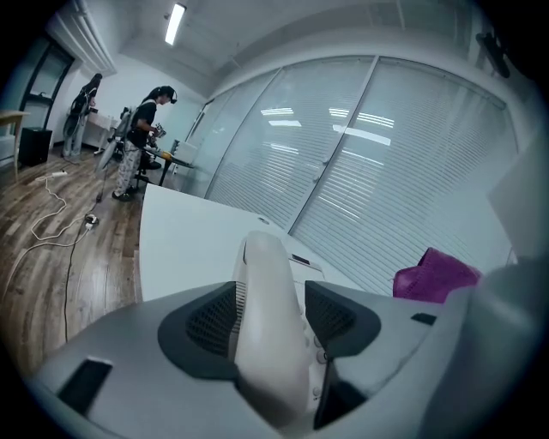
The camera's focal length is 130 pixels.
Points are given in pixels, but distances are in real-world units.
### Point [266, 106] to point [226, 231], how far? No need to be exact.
about 1327 mm

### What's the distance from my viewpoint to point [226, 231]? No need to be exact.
about 344 mm

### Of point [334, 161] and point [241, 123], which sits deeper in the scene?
point [241, 123]

